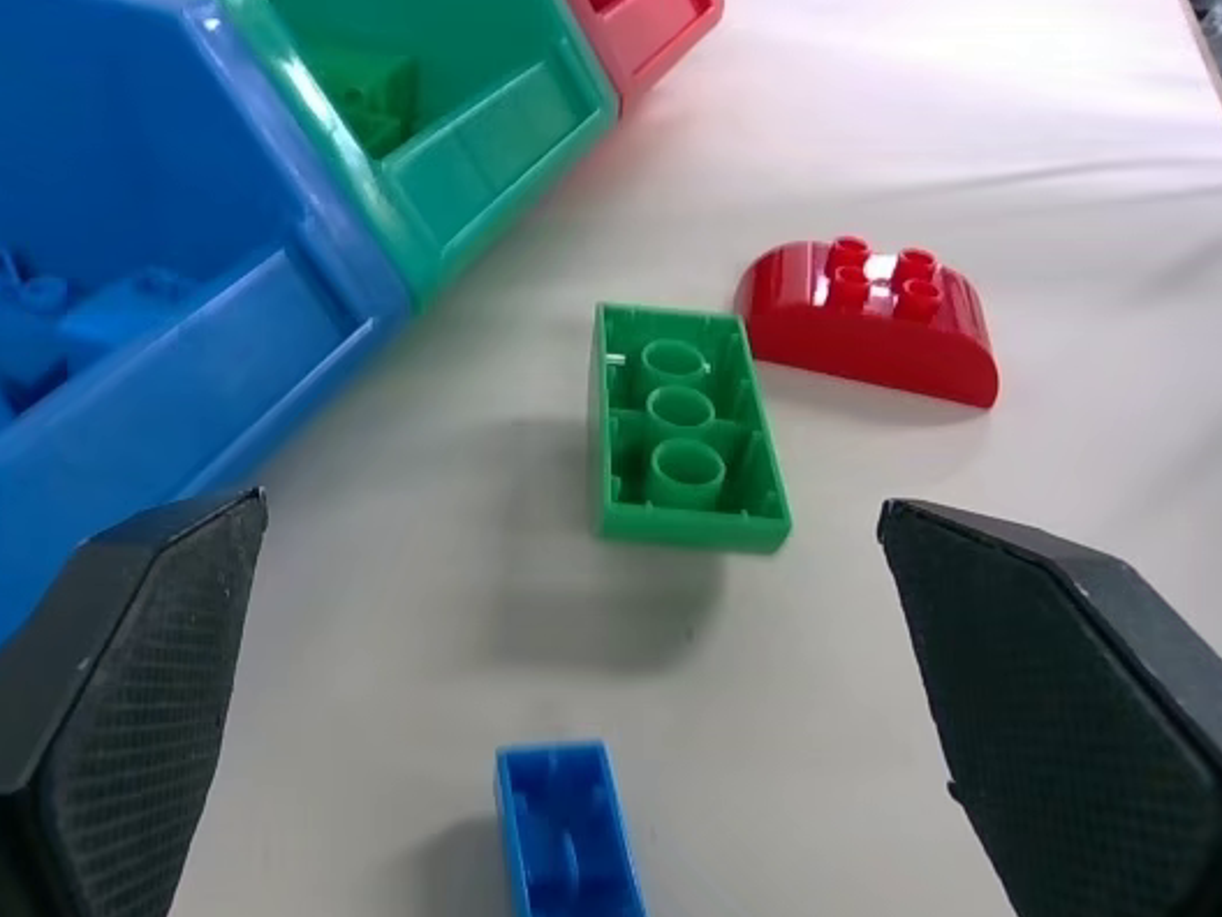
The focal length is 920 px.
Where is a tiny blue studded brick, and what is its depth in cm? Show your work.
Pixel: (572, 871)
Opposite edges: (510, 883), (633, 864)
Apparent span = √((633 − 510)² + (883 − 864)²) = 124 px
Actual span ≈ 1.7 cm
Depth = focal length × actual span / apparent span = 920 × 1.7 / 124 = 12.6 cm
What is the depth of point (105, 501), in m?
0.127
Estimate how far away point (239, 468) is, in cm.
14.4
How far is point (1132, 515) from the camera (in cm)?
20.2
